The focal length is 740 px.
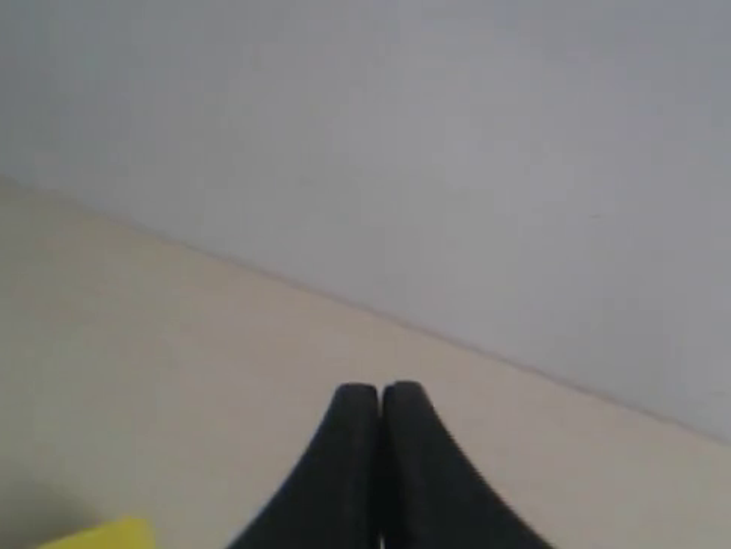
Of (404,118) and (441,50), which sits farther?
(404,118)

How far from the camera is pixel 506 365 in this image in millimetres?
641

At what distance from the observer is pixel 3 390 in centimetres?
63.3

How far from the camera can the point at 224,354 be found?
2.169ft

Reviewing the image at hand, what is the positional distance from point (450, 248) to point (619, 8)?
23.5 centimetres

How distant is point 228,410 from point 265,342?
8.4cm

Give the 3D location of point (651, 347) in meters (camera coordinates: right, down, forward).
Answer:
(0.212, 0.053, 0.556)

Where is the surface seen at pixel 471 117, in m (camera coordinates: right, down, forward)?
(0.076, -0.112, 0.526)

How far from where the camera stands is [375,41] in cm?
53.3

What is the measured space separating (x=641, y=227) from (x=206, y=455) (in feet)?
1.168

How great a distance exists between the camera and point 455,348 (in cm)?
66.0

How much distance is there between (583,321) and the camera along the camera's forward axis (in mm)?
576

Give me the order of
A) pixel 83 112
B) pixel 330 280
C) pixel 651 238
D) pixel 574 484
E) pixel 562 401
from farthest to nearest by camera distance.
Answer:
pixel 83 112, pixel 330 280, pixel 562 401, pixel 574 484, pixel 651 238

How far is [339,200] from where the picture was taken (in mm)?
641

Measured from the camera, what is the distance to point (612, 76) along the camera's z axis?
0.458 metres

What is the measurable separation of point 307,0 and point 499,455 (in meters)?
0.366

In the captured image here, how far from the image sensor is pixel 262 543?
7.5 centimetres

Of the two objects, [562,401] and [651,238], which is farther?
[562,401]

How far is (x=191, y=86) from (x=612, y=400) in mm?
446

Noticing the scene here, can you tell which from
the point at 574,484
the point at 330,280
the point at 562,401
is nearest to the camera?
the point at 574,484

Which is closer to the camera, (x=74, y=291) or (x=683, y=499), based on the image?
(x=683, y=499)

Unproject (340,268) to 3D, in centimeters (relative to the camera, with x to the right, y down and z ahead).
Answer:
(-2.3, -0.6, 68.9)

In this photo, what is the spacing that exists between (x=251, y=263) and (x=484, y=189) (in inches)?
11.37
